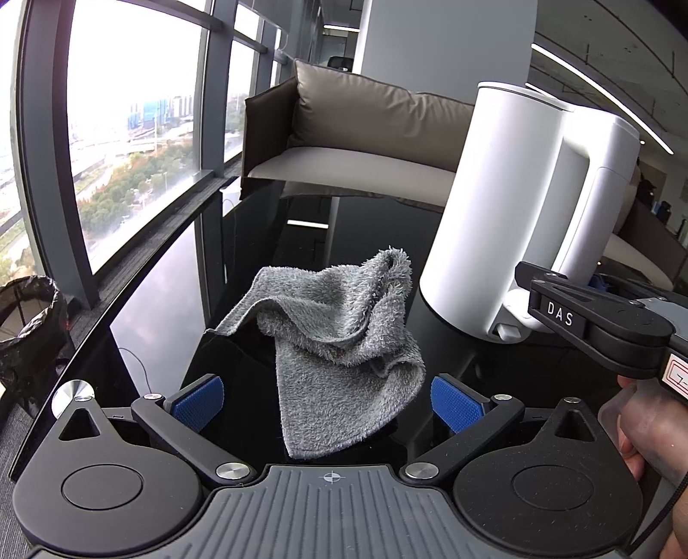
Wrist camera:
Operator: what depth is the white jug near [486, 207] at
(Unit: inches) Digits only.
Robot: 9.4
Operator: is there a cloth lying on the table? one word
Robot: Yes
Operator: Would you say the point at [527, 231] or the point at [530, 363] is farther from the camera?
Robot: point at [530, 363]
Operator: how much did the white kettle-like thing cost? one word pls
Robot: Unknown
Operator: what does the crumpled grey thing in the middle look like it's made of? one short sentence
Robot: It looks like soft, fluffy fabric, maybe microfiber.
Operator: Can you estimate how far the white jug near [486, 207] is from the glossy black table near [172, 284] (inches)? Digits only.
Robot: 12.2
